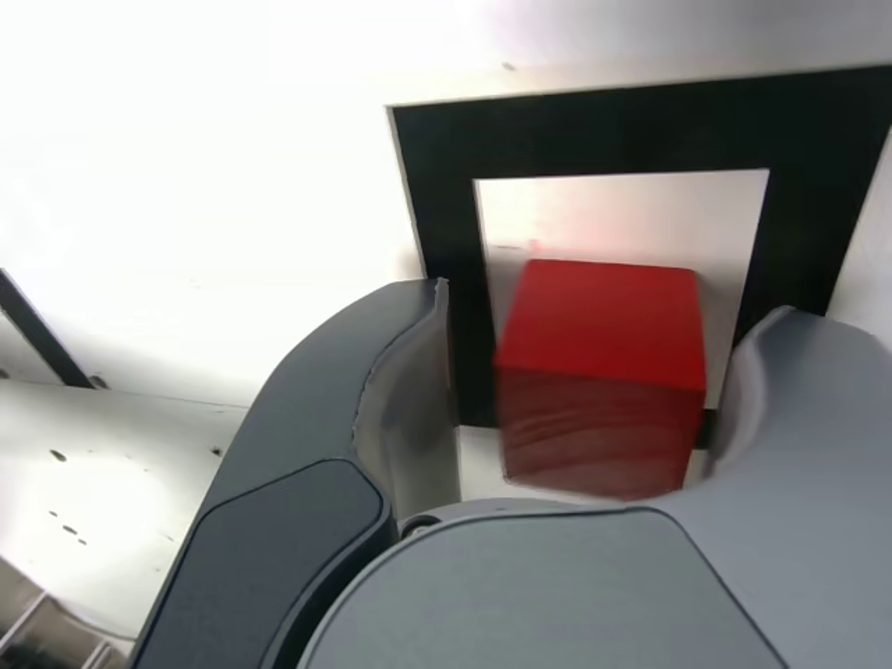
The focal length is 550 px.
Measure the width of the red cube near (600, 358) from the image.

around 3.8cm

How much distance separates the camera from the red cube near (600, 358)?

around 10.8cm

